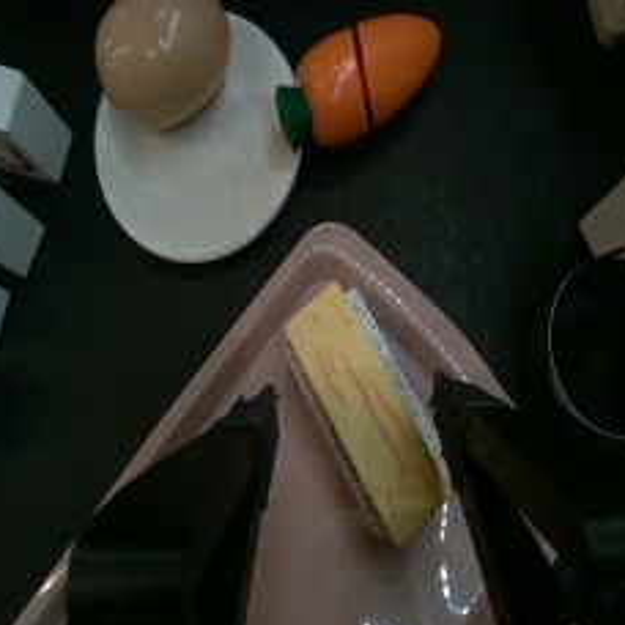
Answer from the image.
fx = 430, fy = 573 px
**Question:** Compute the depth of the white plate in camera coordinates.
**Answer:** ~8.2 inches

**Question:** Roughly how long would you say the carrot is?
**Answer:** ~2.7 inches

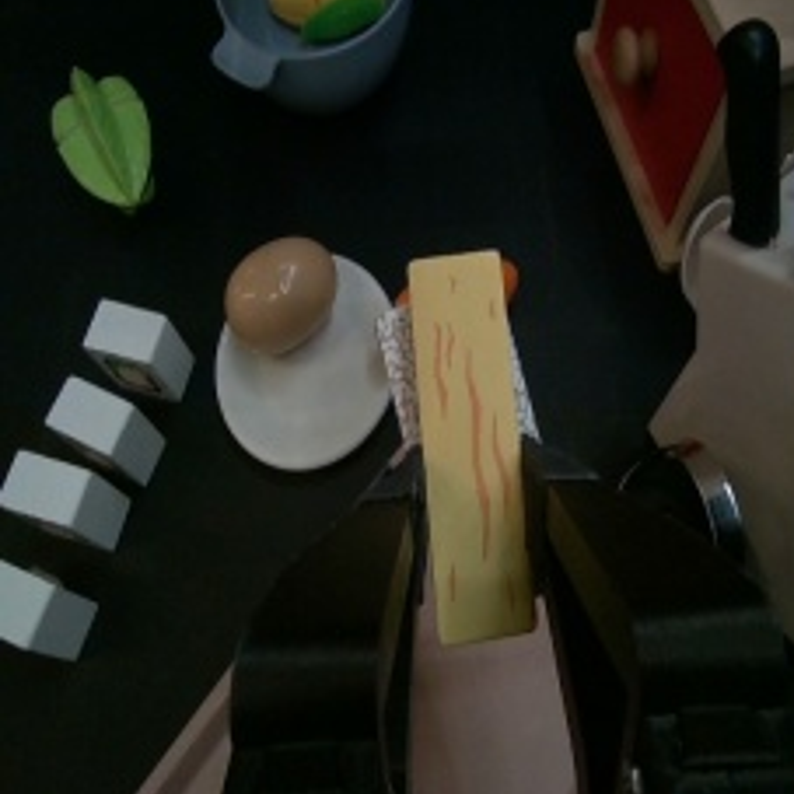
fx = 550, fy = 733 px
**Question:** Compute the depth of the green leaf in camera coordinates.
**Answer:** ~12.3 inches

